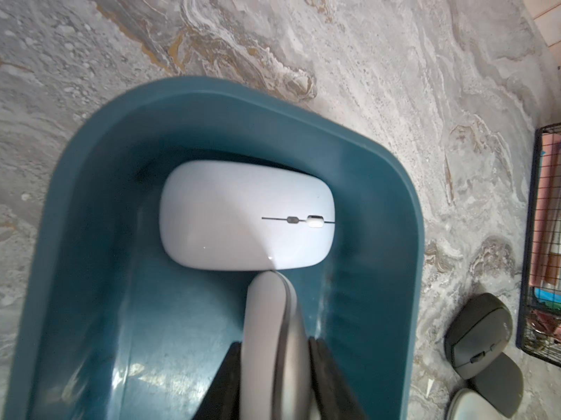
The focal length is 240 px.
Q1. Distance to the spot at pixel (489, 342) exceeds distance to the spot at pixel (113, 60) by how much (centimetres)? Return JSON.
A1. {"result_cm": 12.2}

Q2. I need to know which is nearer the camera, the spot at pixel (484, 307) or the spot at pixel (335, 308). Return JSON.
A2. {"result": "spot at pixel (335, 308)"}

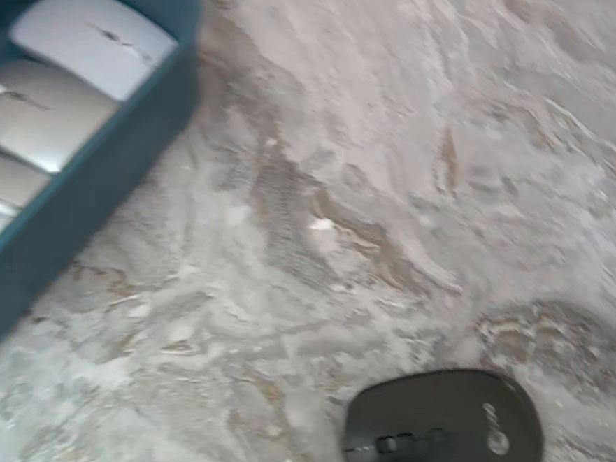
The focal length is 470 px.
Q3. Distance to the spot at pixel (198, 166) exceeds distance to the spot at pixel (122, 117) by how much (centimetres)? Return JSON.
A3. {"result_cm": 6.9}

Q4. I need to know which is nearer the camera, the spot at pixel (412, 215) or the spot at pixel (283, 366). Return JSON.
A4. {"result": "spot at pixel (283, 366)"}

